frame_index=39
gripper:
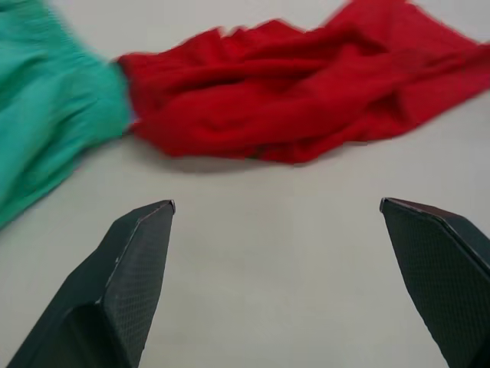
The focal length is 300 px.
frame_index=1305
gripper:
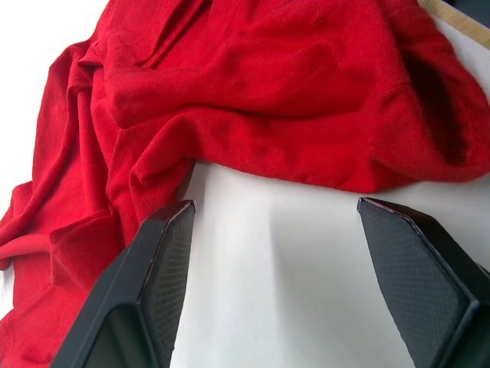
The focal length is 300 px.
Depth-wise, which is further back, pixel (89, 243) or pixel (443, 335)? Pixel (89, 243).
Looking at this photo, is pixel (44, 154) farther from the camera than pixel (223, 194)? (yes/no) Yes.
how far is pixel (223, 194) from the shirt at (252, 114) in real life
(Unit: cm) 4.2 cm.
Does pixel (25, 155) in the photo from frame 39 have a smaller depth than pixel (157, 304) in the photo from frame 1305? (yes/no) No.
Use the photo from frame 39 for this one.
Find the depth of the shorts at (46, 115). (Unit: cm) 18.7 cm.
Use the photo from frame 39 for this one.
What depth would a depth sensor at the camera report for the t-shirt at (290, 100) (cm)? 21.6 cm.
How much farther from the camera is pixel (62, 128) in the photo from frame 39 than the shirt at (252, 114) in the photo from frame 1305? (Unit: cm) 7.0 cm.
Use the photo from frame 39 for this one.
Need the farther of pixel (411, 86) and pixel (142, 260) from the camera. Pixel (411, 86).
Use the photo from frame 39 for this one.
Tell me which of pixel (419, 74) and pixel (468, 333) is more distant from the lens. Pixel (419, 74).
